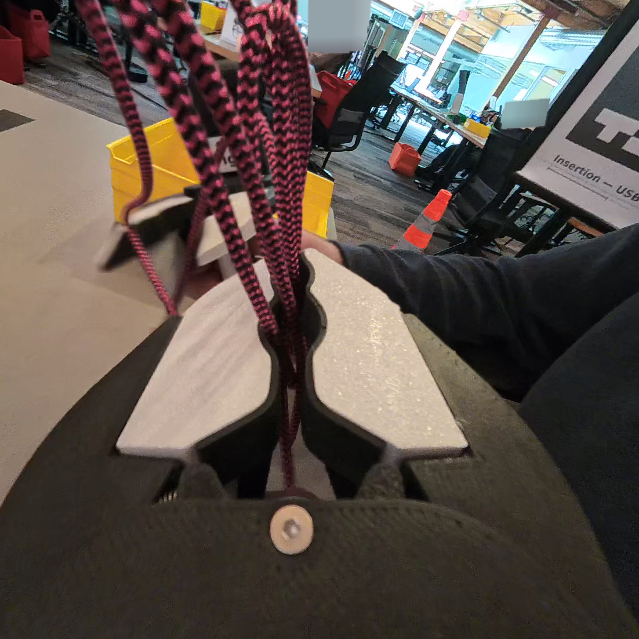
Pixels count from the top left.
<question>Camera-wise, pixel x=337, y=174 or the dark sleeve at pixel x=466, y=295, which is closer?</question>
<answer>The dark sleeve at pixel x=466, y=295, by the look of it.</answer>
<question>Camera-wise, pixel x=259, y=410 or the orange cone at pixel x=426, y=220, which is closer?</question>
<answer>Pixel x=259, y=410, by the look of it.</answer>
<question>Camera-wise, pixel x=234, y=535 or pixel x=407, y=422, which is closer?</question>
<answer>Pixel x=234, y=535, by the look of it.</answer>
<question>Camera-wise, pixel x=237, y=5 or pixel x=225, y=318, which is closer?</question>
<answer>Pixel x=237, y=5, by the look of it.</answer>
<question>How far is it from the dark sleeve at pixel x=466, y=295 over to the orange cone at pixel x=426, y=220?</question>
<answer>They're about 110.6 centimetres apart.</answer>
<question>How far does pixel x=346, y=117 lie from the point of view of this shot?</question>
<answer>233.7 centimetres, roughly.</answer>
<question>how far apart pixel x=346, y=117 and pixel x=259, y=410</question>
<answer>Close to 268.5 centimetres.</answer>
